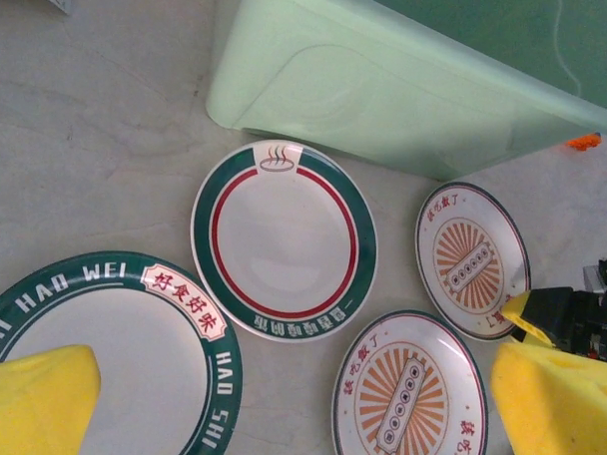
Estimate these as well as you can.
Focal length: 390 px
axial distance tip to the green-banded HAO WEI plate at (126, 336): 0.149 m
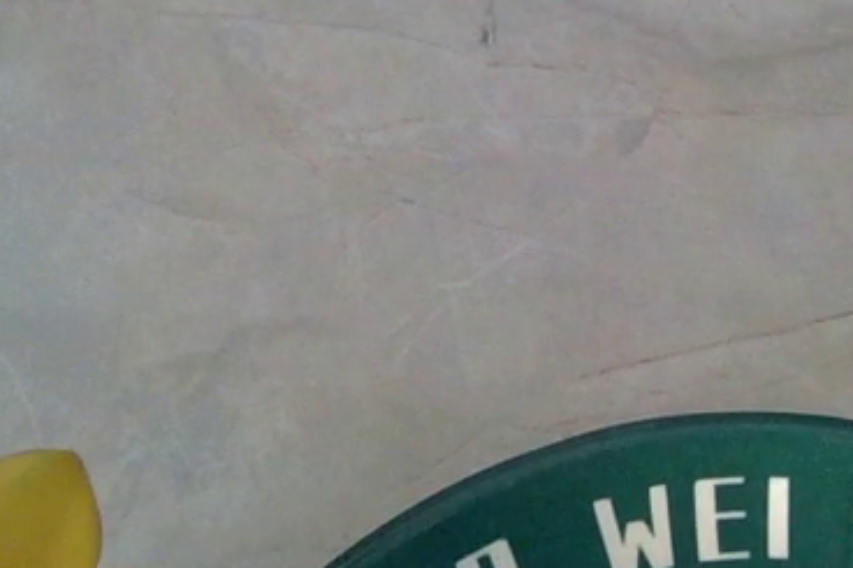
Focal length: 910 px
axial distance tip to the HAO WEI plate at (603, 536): 0.019 m
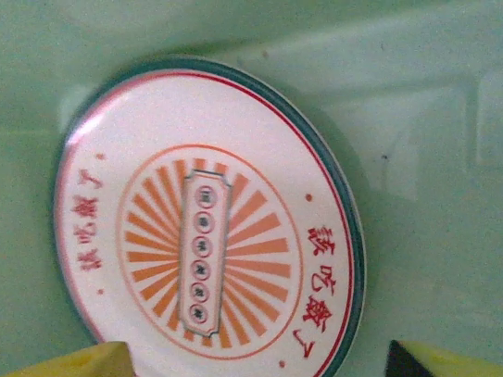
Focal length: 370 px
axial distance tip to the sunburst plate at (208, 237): 0.077 m
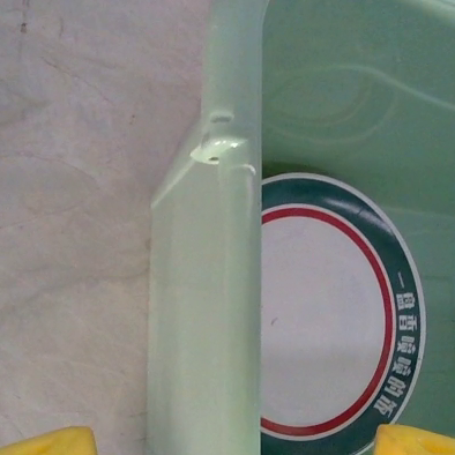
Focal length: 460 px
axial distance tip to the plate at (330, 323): 0.194 m
